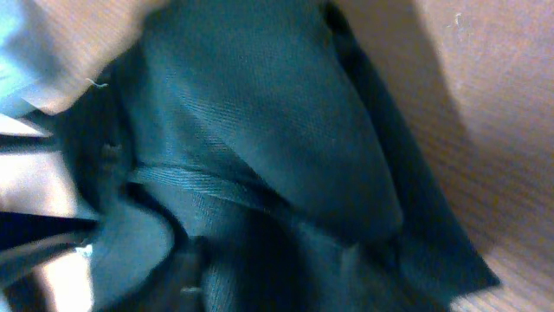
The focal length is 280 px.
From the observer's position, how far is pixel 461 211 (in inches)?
4.31

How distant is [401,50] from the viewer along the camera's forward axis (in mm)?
120

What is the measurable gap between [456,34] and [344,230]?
89 mm

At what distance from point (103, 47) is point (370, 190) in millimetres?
241

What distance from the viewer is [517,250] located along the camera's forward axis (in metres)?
0.10

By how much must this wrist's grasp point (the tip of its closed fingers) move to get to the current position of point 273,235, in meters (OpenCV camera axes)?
(0.000, -0.004, 0.012)

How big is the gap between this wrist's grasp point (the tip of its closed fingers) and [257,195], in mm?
24

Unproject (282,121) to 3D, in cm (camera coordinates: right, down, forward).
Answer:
(0.3, -1.2, 10.2)

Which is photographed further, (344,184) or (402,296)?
(344,184)

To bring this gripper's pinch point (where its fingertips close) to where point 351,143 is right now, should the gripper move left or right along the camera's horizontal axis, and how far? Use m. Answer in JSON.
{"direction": "right", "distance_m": 0.027}

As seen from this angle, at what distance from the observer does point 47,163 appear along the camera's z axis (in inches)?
11.05

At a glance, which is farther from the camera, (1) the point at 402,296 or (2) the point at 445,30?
(2) the point at 445,30

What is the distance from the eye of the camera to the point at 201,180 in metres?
0.11

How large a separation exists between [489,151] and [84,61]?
0.29m

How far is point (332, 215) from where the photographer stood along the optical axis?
9.9 centimetres

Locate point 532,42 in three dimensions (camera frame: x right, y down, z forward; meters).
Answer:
(0.091, -0.040, 0.099)

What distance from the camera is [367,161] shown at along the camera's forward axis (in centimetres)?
9.8

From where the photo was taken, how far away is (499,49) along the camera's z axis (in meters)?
0.10

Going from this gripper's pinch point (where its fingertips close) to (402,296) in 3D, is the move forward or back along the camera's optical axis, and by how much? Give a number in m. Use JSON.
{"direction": "back", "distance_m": 0.037}

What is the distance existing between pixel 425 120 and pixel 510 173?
3.5 centimetres

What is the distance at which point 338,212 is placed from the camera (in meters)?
0.10

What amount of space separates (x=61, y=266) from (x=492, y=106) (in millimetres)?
354

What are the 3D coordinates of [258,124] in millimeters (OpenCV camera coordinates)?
(-6, -11, 103)

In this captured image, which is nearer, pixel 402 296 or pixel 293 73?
pixel 402 296

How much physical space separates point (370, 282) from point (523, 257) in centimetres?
7.4
